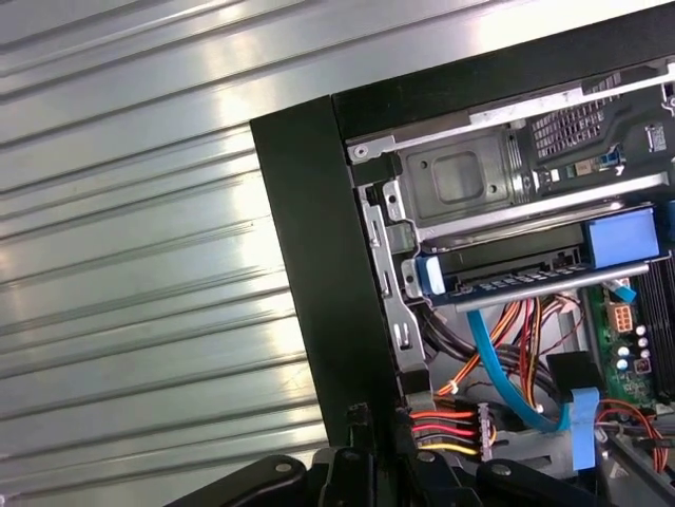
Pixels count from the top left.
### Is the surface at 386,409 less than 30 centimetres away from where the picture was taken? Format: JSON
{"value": true}

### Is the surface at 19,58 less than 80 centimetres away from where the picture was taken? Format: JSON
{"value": true}

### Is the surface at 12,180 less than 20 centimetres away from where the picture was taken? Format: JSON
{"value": false}

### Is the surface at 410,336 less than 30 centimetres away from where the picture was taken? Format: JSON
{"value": true}

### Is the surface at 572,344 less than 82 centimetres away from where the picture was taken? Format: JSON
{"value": true}

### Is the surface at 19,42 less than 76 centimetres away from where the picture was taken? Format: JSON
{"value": true}

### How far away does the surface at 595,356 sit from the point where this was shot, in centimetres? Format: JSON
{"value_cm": 33.3}

